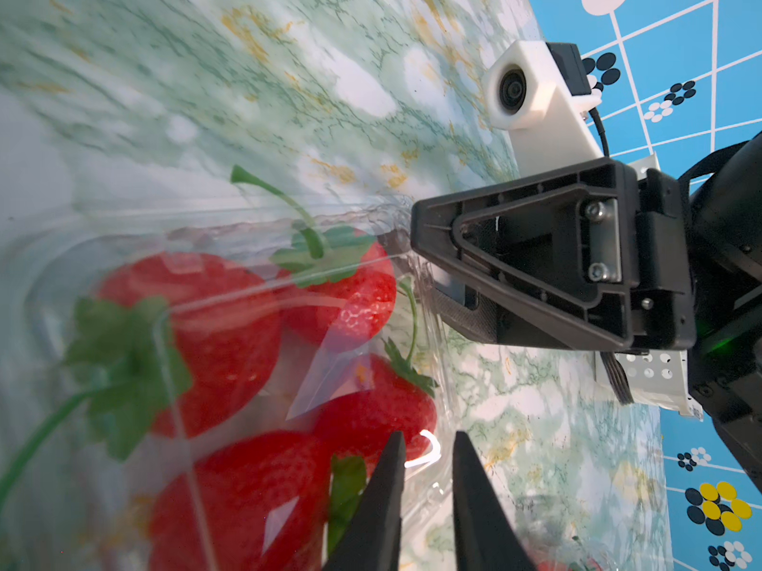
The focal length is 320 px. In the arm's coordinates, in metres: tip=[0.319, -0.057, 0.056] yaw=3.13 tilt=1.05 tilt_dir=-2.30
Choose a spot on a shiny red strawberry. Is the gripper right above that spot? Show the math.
Shiny red strawberry: at (226, 331)
Spot straight below the gripper: (366, 435)
Offset right in the image ≈ -0.046 m
Offset up in the image ≈ 0.031 m
Image right, in the arm's axes = (cos(yaw), sin(yaw)) = (cos(3.13), sin(3.13)) = (-1.000, 0.012)
Image up, in the arm's axes = (-sin(yaw), cos(yaw)) = (-0.012, -1.000)
Move = offset right × image right + offset up × image up = -0.046 × (-1.000, 0.012) + 0.031 × (-0.012, -1.000) = (0.046, -0.032) m
Goal = tip + move = (0.319, -0.057) + (0.046, -0.032) = (0.365, -0.089) m
Distance to move = √(0.046² + (-0.032)²) = 0.056 m
Lined up (within 0.02 m)? 0.056 ≥ 0.02, so no
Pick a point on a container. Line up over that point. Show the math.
Container: at (192, 377)
Spot straight below the gripper: (366, 435)
Offset right in the image ≈ -0.051 m
Offset up in the image ≈ 0.020 m
Image right, in the arm's axes = (cos(yaw), sin(yaw)) = (cos(3.13), sin(3.13)) = (-1.000, 0.012)
Image up, in the arm's axes = (-sin(yaw), cos(yaw)) = (-0.012, -1.000)
Move = offset right × image right + offset up × image up = -0.051 × (-1.000, 0.012) + 0.020 × (-0.012, -1.000) = (0.051, -0.021) m
Goal = tip + move = (0.319, -0.057) + (0.051, -0.021) = (0.370, -0.078) m
Distance to move = √(0.051² + (-0.021)²) = 0.055 m
Already lined up (within 0.02 m)? 0.055 ≥ 0.02, so no
